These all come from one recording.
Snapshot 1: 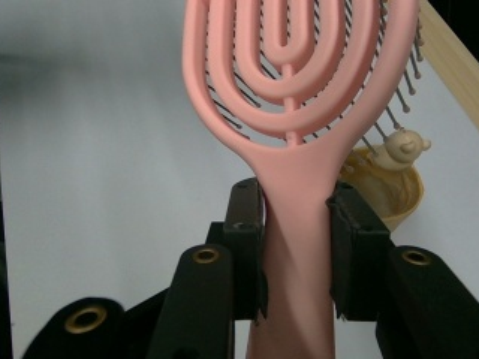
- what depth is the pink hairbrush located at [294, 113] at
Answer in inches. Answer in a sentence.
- The camera is separated from the pink hairbrush located at [294, 113] by 3.0 in.
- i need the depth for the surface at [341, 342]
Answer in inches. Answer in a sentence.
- In this image, the depth of the surface at [341, 342] is roughly 10.6 in.
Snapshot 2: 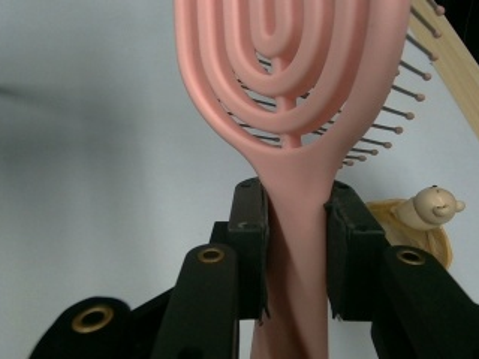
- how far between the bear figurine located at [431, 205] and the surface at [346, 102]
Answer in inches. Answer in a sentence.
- From the bear figurine located at [431, 205] to the surface at [346, 102] it is 7.1 in.
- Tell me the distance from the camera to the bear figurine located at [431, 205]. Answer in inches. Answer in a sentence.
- The camera sees the bear figurine located at [431, 205] at a depth of 8.2 in.
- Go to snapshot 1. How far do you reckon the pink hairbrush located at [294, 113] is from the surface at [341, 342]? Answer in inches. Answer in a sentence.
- From the pink hairbrush located at [294, 113] to the surface at [341, 342] it is 10.1 in.
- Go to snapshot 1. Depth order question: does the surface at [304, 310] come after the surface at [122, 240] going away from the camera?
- No
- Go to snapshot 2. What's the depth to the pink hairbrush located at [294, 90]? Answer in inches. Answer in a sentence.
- The range from the camera to the pink hairbrush located at [294, 90] is 2.9 in.
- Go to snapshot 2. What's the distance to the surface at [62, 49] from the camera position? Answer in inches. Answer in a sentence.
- The range from the camera to the surface at [62, 49] is 14.3 in.
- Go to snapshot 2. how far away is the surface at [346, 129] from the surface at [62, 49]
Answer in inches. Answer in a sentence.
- The real-world distance between the surface at [62, 49] and the surface at [346, 129] is approximately 15.3 in.
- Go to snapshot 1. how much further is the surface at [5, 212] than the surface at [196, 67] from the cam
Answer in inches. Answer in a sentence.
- The depth of the surface at [5, 212] exceeds that of the surface at [196, 67] by 8.7 in.
